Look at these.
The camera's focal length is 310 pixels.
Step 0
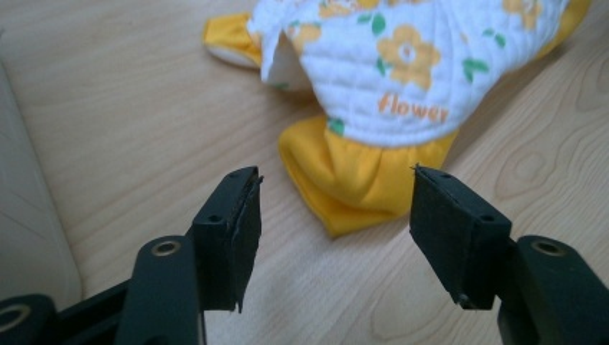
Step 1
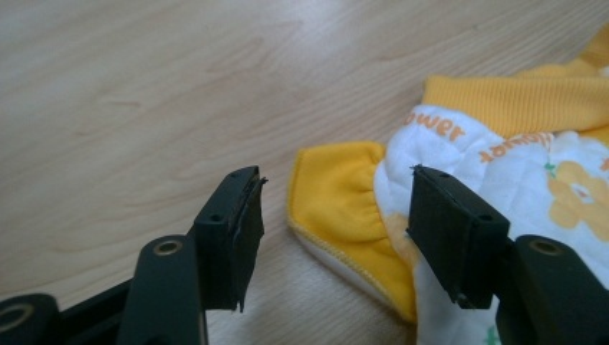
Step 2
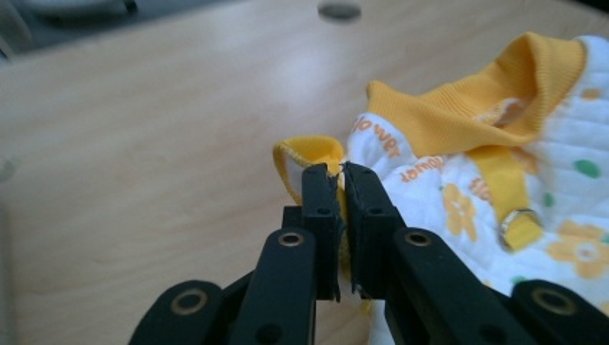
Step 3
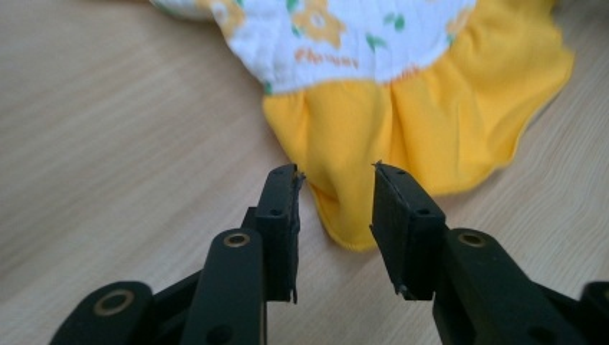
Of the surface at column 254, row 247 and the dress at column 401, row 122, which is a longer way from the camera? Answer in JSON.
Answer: {"estimate": "dress at column 401, row 122"}
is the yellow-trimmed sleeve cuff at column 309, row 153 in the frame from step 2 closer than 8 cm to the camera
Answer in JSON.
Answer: {"estimate": false}
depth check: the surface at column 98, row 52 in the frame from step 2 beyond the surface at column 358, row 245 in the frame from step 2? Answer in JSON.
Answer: {"estimate": true}
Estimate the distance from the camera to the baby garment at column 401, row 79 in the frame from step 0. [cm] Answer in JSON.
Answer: {"estimate_cm": 13.5}
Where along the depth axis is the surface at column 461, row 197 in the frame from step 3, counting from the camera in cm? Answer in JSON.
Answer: {"estimate_cm": 15.4}
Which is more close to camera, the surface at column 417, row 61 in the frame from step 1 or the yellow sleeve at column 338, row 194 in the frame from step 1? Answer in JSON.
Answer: {"estimate": "yellow sleeve at column 338, row 194 in the frame from step 1"}
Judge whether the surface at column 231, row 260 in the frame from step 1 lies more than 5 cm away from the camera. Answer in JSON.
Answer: {"estimate": true}
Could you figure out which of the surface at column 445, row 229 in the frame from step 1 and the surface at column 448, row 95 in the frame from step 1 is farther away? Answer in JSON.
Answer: {"estimate": "surface at column 448, row 95 in the frame from step 1"}
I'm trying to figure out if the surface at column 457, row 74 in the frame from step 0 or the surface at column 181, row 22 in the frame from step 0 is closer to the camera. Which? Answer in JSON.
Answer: {"estimate": "surface at column 457, row 74 in the frame from step 0"}
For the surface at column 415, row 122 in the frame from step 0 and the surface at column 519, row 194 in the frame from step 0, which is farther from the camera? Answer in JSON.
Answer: {"estimate": "surface at column 519, row 194 in the frame from step 0"}
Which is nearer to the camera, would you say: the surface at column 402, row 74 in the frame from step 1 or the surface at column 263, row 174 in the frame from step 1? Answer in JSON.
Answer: {"estimate": "surface at column 263, row 174 in the frame from step 1"}
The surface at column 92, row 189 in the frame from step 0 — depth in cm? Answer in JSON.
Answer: {"estimate_cm": 17.0}
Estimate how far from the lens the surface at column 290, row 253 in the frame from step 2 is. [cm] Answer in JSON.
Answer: {"estimate_cm": 6.5}
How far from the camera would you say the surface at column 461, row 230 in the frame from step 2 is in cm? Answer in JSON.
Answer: {"estimate_cm": 13.0}
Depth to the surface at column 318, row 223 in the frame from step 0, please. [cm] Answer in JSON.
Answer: {"estimate_cm": 15.8}
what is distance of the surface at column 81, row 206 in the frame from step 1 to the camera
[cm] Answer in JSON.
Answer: {"estimate_cm": 13.3}
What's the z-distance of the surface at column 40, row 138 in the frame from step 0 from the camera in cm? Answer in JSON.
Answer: {"estimate_cm": 18.9}
